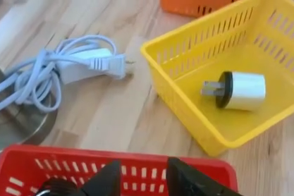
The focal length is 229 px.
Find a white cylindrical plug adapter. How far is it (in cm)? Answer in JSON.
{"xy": [241, 90], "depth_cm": 19.8}
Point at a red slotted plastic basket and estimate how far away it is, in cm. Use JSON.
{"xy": [18, 184], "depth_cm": 16.3}
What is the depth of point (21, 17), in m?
0.32
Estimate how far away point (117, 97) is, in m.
0.24
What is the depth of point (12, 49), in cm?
29.0
